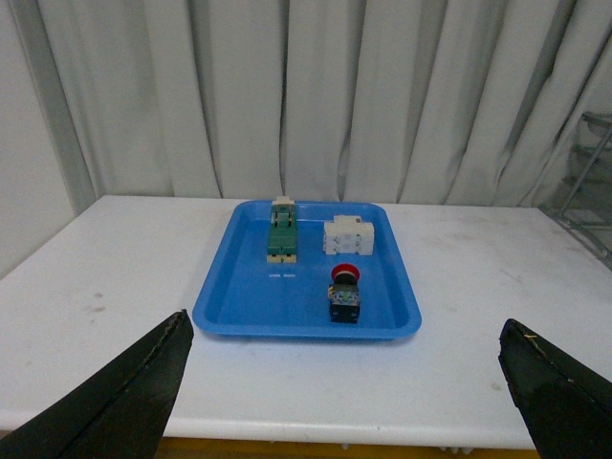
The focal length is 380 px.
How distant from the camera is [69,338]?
44.4cm

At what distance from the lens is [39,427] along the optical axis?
6.2cm

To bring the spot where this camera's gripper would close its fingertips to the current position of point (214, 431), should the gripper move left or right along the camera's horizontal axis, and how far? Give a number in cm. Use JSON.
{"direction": "left", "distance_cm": 9.3}

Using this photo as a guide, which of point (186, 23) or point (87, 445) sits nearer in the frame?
point (87, 445)

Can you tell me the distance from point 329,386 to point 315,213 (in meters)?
0.347

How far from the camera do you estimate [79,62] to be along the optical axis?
0.635 m

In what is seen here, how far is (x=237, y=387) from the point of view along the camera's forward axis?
1.273ft

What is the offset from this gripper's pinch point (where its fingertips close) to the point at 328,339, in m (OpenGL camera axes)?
(0.018, -0.101, -0.344)

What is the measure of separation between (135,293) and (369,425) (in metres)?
0.347

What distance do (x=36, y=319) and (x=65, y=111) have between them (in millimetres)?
386

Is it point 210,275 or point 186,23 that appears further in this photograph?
point 186,23

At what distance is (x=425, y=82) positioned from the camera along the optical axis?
63.2cm

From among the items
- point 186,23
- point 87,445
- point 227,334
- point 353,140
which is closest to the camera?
point 87,445

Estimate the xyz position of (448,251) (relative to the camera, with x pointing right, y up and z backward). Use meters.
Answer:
(0.229, -0.027, -0.610)

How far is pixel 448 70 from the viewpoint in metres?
0.613

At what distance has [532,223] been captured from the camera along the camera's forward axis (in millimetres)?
693

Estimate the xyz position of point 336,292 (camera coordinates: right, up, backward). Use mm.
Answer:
(37, -70, -468)

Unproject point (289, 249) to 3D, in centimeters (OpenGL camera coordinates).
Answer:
(-2.4, -2.0, -56.0)

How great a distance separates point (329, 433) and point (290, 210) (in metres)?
0.356

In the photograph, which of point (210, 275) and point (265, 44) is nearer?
point (210, 275)

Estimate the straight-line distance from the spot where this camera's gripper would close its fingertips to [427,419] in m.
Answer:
0.321

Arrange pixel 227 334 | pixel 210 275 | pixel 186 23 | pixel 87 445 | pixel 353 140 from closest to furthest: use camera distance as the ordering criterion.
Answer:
pixel 87 445
pixel 227 334
pixel 210 275
pixel 186 23
pixel 353 140

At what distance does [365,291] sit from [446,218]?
0.278m

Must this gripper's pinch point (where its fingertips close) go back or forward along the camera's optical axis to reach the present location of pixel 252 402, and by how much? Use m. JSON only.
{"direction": "forward", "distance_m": 0.273}

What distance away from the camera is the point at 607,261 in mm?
586

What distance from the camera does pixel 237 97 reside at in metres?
0.645

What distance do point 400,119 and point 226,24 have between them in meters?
0.320
